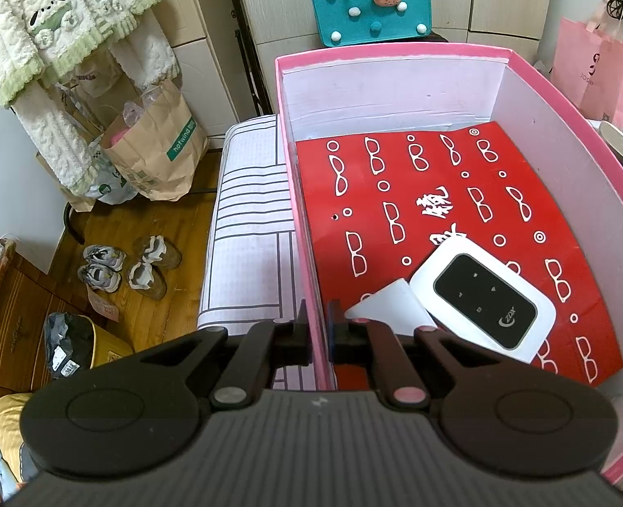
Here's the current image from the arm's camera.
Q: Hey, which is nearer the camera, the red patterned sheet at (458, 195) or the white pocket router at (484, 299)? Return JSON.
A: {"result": "white pocket router"}
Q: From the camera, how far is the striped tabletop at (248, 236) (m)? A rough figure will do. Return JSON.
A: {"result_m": 0.25}
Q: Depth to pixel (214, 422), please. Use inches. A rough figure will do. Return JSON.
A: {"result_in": 2}
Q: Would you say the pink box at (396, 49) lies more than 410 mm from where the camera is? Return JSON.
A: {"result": false}
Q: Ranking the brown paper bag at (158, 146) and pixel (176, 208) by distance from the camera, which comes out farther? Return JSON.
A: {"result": "pixel (176, 208)"}
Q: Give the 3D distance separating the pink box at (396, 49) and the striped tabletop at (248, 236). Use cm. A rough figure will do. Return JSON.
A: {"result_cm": 19}
